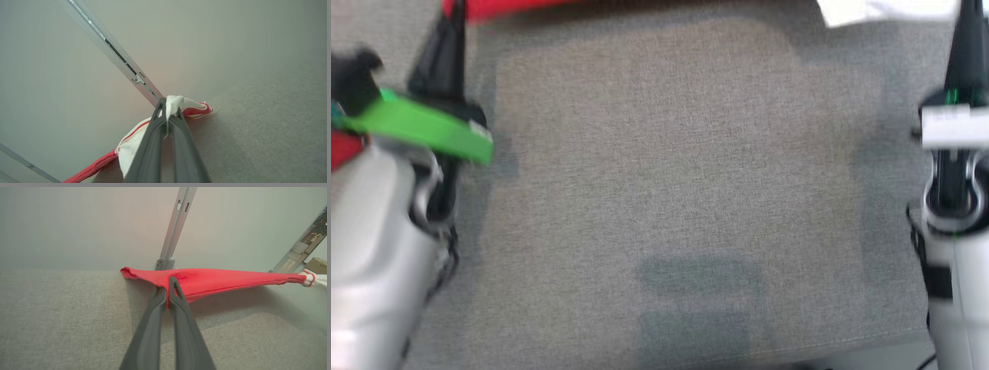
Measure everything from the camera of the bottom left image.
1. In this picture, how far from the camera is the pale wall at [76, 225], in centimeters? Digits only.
41.1
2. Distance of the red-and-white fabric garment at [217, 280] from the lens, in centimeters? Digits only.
19.7
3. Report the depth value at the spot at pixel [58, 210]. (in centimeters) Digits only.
37.1
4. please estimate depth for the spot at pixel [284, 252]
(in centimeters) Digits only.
85.1
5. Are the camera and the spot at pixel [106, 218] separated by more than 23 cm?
yes
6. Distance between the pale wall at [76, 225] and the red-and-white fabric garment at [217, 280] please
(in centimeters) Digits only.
47.0
